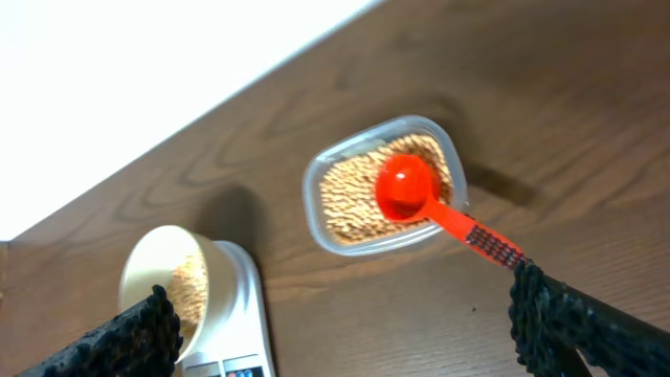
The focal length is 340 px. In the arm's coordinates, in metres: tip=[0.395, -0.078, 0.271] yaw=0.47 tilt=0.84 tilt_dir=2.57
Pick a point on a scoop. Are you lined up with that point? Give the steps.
Scoop: pixel (408, 184)
Spot straight below the gripper: (472, 290)
Offset right in the image: about -0.041 m
Offset up in the image: about 0.098 m
Image right, in the arm's axes = (cos(yaw), sin(yaw)) = (cos(0.47), sin(0.47)) = (0.892, 0.453)
Image up, in the arm's axes = (-sin(yaw), cos(yaw)) = (-0.453, 0.892)
Move = offset right * image right + offset up * image up = -0.041 * (0.892, 0.453) + 0.098 * (-0.453, 0.892) = (-0.081, 0.069) m
Target = tip + move = (0.395, -0.078) + (-0.081, 0.069) = (0.314, -0.009) m
Distance to move = sqrt((-0.081)^2 + 0.069^2) = 0.106 m
Lined up (within 0.02 m)? 0.106 >= 0.02, so no
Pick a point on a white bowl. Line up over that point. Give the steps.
White bowl: pixel (161, 250)
Spot straight below the gripper: (472, 290)
Offset right in the image: about -0.386 m
Offset up in the image: about 0.044 m
Image right, in the arm's axes = (cos(yaw), sin(yaw)) = (cos(0.47), sin(0.47)) = (0.892, 0.453)
Image up, in the arm's axes = (-sin(yaw), cos(yaw)) = (-0.453, 0.892)
Move = offset right * image right + offset up * image up = -0.386 * (0.892, 0.453) + 0.044 * (-0.453, 0.892) = (-0.364, -0.136) m
Target = tip + move = (0.395, -0.078) + (-0.364, -0.136) = (0.031, -0.214) m
Distance to move = sqrt((-0.364)^2 + (-0.136)^2) = 0.389 m
Lined up before the move (within 0.02 m)? 0.389 >= 0.02, so no
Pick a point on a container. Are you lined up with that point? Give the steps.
Container: pixel (410, 125)
Spot straight below the gripper: (472, 290)
Offset right in the image: about -0.032 m
Offset up in the image: about 0.153 m
Image right, in the arm's axes = (cos(yaw), sin(yaw)) = (cos(0.47), sin(0.47)) = (0.892, 0.453)
Image up, in the arm's axes = (-sin(yaw), cos(yaw)) = (-0.453, 0.892)
Move = offset right * image right + offset up * image up = -0.032 * (0.892, 0.453) + 0.153 * (-0.453, 0.892) = (-0.098, 0.122) m
Target = tip + move = (0.395, -0.078) + (-0.098, 0.122) = (0.297, 0.044) m
Distance to move = sqrt((-0.098)^2 + 0.122^2) = 0.156 m
Lined up (within 0.02 m)? 0.156 >= 0.02, so no
